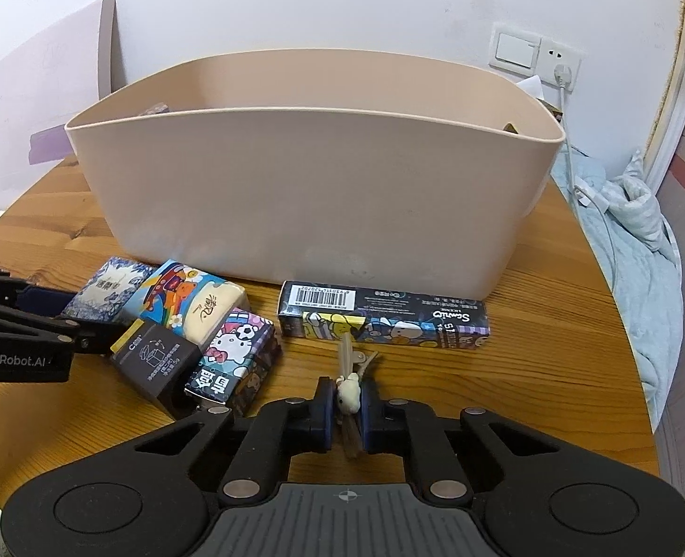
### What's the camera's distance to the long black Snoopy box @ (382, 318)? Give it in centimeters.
About 17.7cm from the camera.

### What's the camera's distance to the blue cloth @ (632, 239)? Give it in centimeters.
About 40.4cm from the camera.

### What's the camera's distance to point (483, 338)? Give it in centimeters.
About 17.5cm from the camera.

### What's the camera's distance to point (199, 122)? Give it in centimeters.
About 13.1cm from the camera.

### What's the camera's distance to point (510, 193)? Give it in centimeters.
About 13.8cm from the camera.

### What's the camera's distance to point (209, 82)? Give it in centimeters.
About 29.7cm from the camera.

